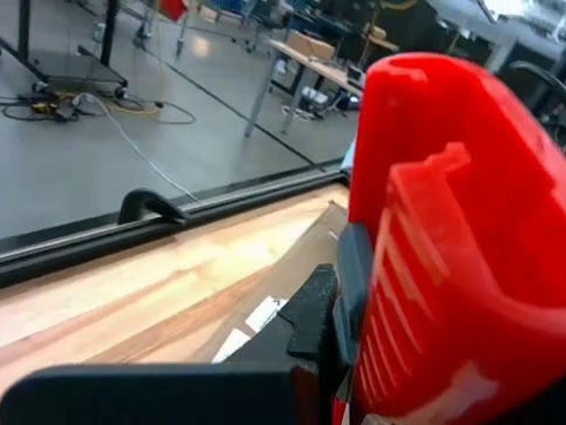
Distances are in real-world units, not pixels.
(1) Between pixel (125, 301) and pixel (80, 132), what's the distance?
Solution: 2.19 m
(2) Range to pixel (199, 132)?
Solution: 2.86 m
(3) For pixel (318, 19) and pixel (125, 301), whose distance to the camera is larger?
Solution: pixel (318, 19)
(4) Is pixel (80, 87) or pixel (170, 191) the nearer one?
Solution: pixel (170, 191)
(5) What's the z-distance of pixel (80, 132) from the camera?
Solution: 2.28 m
(6) How far does the camera sit from pixel (335, 329)?
Solution: 0.08 m
